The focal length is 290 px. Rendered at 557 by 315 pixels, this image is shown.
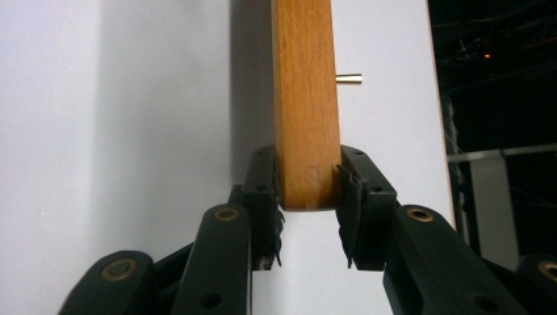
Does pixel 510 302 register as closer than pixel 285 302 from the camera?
Yes

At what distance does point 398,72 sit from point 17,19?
1.134 feet

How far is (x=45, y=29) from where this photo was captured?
0.442 feet

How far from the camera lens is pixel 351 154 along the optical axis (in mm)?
100

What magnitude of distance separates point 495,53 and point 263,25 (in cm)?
214.1

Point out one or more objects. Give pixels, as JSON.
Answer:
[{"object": "pin", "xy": [348, 79]}]

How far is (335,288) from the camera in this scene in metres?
0.235

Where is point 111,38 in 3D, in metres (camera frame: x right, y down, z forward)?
(-0.089, -0.064, 0.152)

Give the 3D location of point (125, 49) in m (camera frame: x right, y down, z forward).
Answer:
(-0.084, -0.059, 0.156)

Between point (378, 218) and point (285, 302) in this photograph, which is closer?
point (378, 218)

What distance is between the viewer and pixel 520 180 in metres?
1.510

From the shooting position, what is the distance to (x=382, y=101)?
31.6 centimetres

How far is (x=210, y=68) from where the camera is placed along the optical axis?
0.187 metres

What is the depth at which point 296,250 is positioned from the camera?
0.214 metres

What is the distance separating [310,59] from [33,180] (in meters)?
0.130

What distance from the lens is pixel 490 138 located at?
160.8 centimetres

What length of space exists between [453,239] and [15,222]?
6.35 inches
